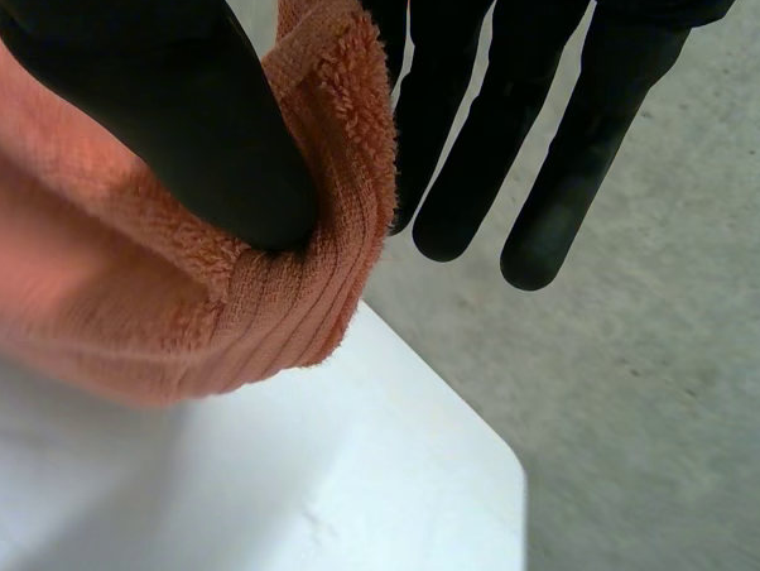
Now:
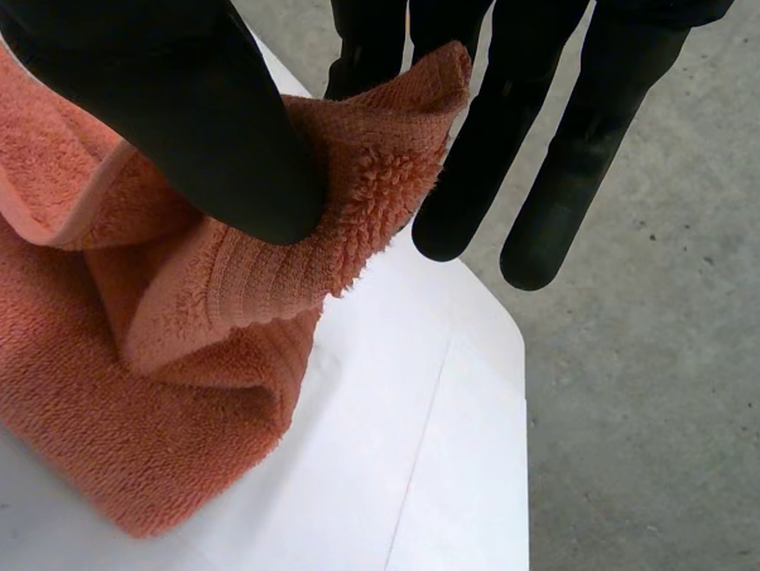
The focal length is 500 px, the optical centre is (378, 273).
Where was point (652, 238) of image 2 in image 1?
[634, 373]
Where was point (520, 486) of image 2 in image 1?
out of view
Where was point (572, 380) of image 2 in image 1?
[577, 510]
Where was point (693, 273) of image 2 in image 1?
[678, 405]
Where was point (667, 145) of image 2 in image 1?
[635, 292]
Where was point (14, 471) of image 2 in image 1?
out of view
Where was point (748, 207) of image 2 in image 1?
[717, 344]
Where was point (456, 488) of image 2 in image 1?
out of view
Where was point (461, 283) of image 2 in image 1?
[459, 422]
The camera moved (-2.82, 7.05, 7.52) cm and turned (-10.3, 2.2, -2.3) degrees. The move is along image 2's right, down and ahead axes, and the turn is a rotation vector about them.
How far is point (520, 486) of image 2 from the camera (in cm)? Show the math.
Same point in image 1: out of view, so can't triangulate
Estimated depth ≈ 43.6 cm
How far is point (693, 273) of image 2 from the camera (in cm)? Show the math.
Same point in image 1: (678, 405)
Lens distortion: small
Without the rotation = (678, 405) rotated by (10.3, -2.2, 2.3) degrees = (640, 321)
Parallax in x = 640 - 693 = -53 px
Pixels from centre = 640 - 378 = 262 px
Depth = (focal length · move right - pixels from centre · move ahead) / parallax = (500 · (-2.82) - 262 · 7.52) / (-53) = (-1410 - 1970.24) / (-53) = -3380.24 / (-53) = 63.8 cm
